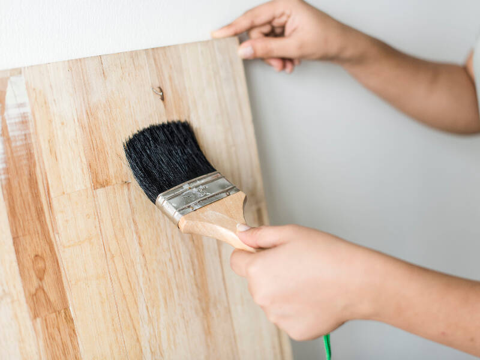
would the paint brush at pixel (186, 182) be more than 30mm across
Answer in JSON. Answer: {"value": true}
would the black bristle at pixel (165, 157) be more than 93mm across
Answer in JSON. Answer: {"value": false}
How far off is the black bristle at pixel (165, 157) from whoever took this picture? Answer in mm. Answer in JSON. Answer: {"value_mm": 556}
